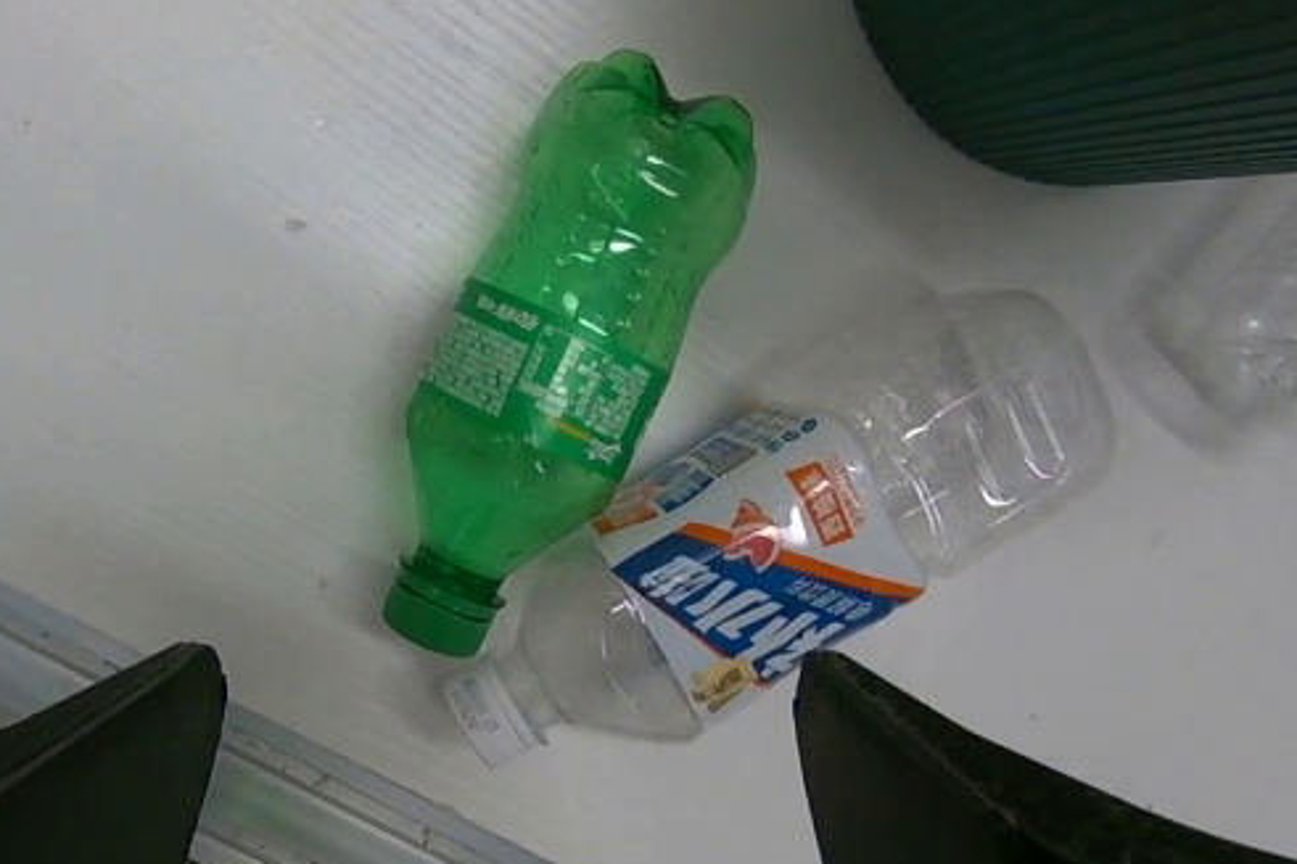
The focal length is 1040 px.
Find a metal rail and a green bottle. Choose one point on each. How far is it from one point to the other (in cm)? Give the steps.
Metal rail: pixel (350, 836), depth: about 34.3 cm
Green bottle: pixel (577, 347), depth: about 25.3 cm
Difference in the image plane: about 16.1 cm
Depth difference = 34.3 - 25.3 = 9.0 cm
Straight-line distance = sqrt(difference in the image plane^2 + depth difference^2) = sqrt(16.1^2 + 9.0^2) = 18.4 cm
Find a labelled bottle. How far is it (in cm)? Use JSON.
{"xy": [825, 532], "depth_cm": 26.8}
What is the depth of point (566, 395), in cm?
25.5
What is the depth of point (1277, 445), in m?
0.357
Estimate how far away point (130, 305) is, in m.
0.291
